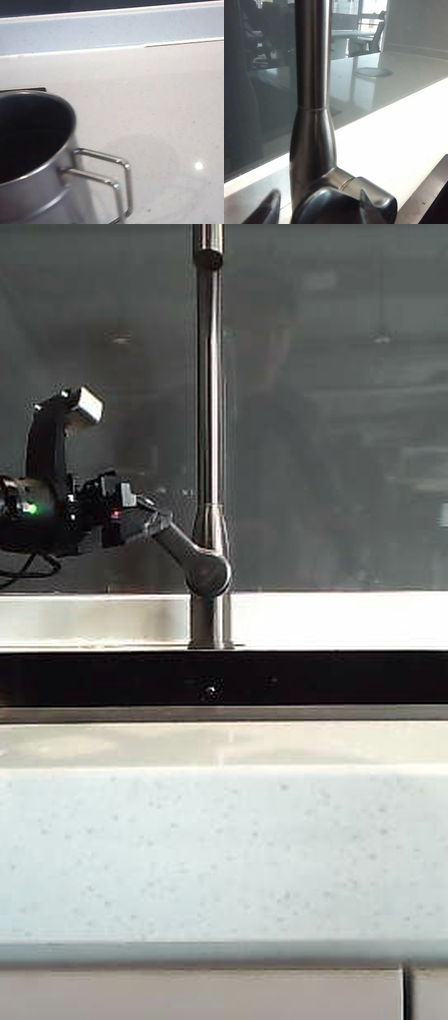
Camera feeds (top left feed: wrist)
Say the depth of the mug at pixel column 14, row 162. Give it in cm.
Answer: 20.0
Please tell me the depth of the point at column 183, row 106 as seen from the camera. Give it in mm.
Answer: 333
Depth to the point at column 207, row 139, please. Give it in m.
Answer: 0.285
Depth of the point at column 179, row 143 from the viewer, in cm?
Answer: 28.5
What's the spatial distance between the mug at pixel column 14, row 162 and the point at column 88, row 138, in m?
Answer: 0.115
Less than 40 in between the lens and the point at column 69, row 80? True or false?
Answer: true
